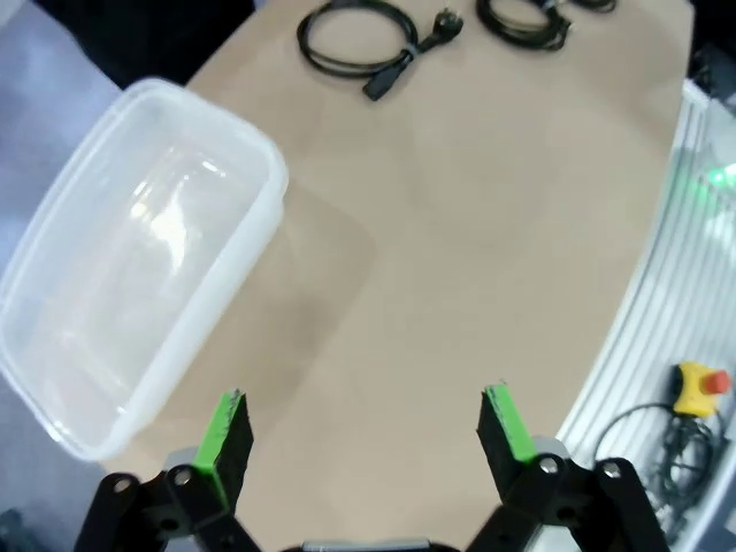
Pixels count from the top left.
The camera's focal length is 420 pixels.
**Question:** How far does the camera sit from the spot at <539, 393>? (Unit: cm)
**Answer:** 40.3 centimetres

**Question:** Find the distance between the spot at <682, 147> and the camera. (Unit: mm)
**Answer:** 618 millimetres

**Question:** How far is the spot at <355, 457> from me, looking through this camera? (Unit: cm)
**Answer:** 39.3 centimetres

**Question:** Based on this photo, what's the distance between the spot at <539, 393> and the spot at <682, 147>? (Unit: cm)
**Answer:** 61.5 centimetres

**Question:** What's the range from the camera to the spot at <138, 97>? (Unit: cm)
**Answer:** 34.7 centimetres

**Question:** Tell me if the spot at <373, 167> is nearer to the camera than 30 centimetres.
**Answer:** No

